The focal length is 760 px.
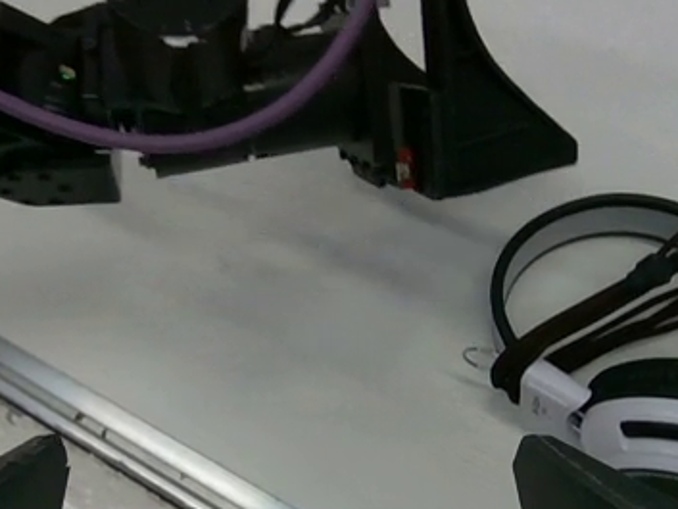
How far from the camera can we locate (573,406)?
373 millimetres

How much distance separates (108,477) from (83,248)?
16.5 centimetres

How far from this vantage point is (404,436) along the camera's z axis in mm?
443

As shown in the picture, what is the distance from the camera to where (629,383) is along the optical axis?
354mm

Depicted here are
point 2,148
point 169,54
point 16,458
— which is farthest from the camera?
point 2,148

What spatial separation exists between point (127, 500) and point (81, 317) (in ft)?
0.43

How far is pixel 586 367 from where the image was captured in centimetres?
43.8

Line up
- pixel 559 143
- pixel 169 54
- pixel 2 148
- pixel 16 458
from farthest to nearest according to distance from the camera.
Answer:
pixel 559 143
pixel 2 148
pixel 169 54
pixel 16 458

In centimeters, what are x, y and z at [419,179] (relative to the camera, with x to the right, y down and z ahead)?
(3.8, -3.5, 36.6)

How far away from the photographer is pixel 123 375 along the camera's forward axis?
0.49 m

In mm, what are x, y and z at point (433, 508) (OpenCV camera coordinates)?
(54, 146, 425)

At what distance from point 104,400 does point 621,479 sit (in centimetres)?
42.5

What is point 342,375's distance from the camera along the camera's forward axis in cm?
46.3

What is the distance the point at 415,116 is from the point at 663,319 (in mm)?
200

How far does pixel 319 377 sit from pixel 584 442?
16.4cm

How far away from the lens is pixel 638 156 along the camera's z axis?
48.3 centimetres

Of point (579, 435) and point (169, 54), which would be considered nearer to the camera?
point (169, 54)

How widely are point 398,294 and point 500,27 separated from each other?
201mm

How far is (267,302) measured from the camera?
49.1cm

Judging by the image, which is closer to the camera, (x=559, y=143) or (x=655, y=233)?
(x=559, y=143)

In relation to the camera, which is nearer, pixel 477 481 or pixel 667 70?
pixel 477 481

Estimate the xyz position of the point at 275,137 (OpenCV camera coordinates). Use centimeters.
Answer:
(-3.0, -5.5, 36.3)

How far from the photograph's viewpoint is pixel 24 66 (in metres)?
0.33
